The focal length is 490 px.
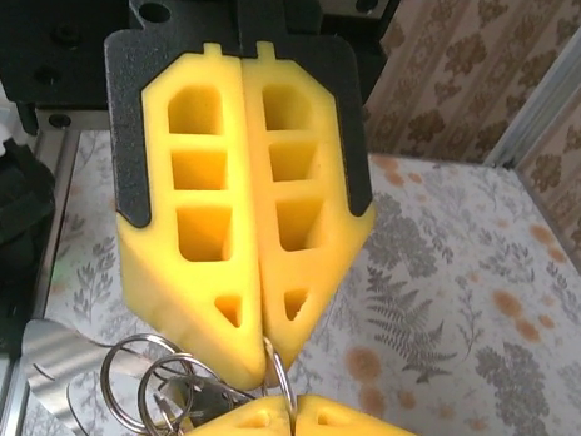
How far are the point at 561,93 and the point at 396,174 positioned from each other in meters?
0.318

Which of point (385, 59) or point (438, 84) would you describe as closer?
point (385, 59)

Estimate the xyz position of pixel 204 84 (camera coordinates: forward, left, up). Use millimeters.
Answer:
(97, 17, 26)

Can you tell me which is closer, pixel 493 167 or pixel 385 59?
pixel 385 59

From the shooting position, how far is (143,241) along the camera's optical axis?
0.087m

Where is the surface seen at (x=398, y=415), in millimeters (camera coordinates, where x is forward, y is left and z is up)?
(488, -109, -199)

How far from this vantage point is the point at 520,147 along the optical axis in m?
0.891

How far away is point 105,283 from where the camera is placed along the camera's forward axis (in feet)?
1.655

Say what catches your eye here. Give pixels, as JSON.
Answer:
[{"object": "keyring", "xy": [278, 373]}]

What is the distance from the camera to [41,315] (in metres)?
0.465

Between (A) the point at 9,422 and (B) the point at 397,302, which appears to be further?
(B) the point at 397,302

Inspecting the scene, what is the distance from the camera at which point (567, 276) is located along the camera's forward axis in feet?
2.305

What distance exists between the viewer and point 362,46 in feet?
0.466

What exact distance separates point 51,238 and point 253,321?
1.653 ft

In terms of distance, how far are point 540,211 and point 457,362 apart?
373 mm

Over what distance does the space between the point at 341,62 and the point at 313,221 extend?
35mm

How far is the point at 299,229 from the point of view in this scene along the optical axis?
104 mm

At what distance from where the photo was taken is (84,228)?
54.5 cm
